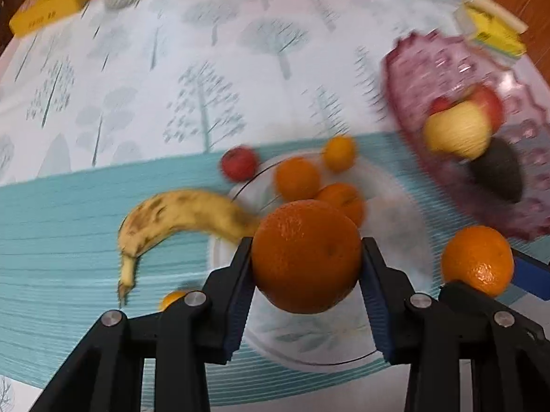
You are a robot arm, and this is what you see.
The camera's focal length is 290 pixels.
- To lose sight of the banana as quickly as possible by panning, which way should the camera go, left or right?
- Right.
- To retreat from the banana, should a gripper at the image's centre head right or left in the picture?
- Right.
